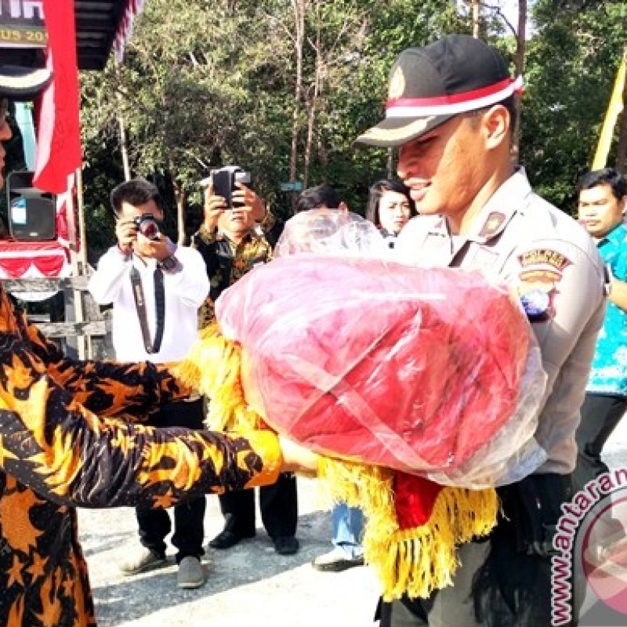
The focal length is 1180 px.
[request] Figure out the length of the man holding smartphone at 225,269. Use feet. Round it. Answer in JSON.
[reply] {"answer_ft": 5}
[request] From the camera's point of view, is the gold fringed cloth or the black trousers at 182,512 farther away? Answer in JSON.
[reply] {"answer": "black trousers"}
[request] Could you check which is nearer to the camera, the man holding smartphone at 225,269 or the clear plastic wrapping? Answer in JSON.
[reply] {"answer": "clear plastic wrapping"}
